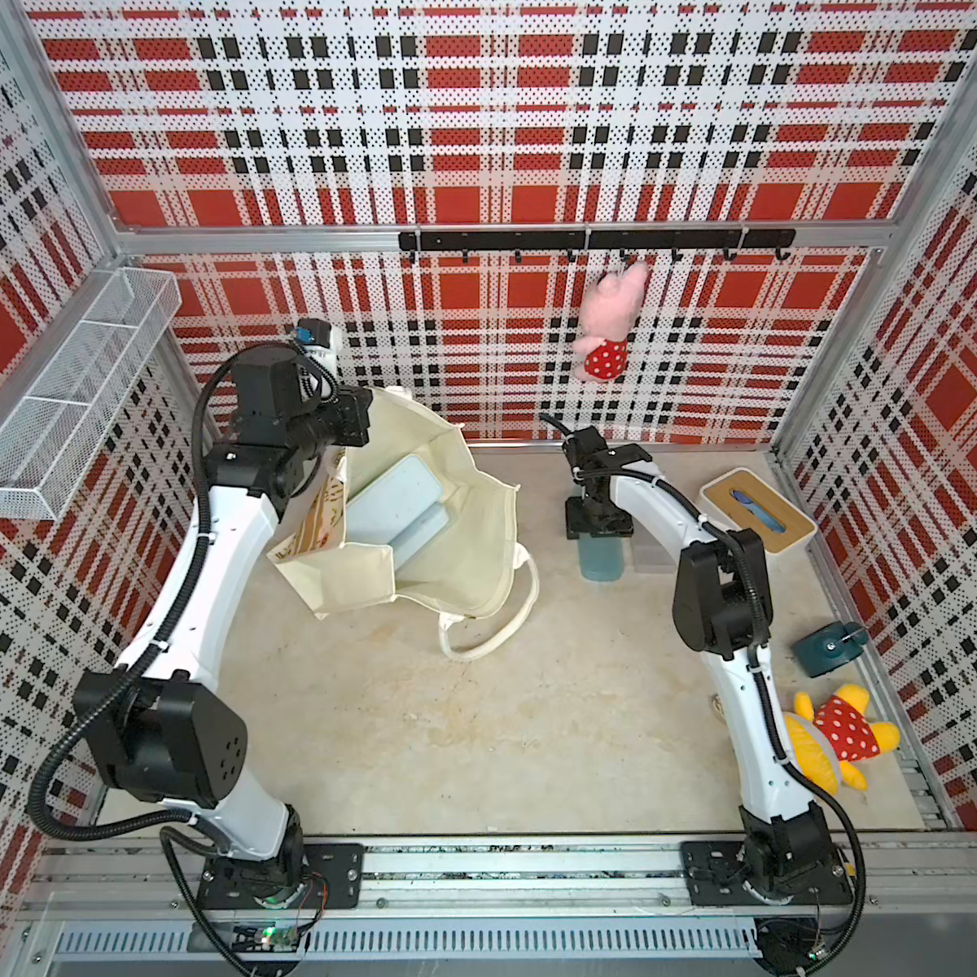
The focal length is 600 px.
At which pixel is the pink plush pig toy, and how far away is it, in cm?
(601, 351), 99.7 cm
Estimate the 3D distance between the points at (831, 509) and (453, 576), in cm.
73.1
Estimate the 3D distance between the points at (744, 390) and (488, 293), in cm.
55.1
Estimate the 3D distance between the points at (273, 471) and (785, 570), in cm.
88.9
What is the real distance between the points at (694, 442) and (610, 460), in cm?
53.1
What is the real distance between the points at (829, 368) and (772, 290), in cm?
19.6
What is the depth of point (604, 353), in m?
0.999
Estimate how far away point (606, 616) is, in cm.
100.4
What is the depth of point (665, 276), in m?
0.999
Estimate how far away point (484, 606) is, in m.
0.850
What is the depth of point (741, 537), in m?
0.654
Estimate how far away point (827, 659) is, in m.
0.861
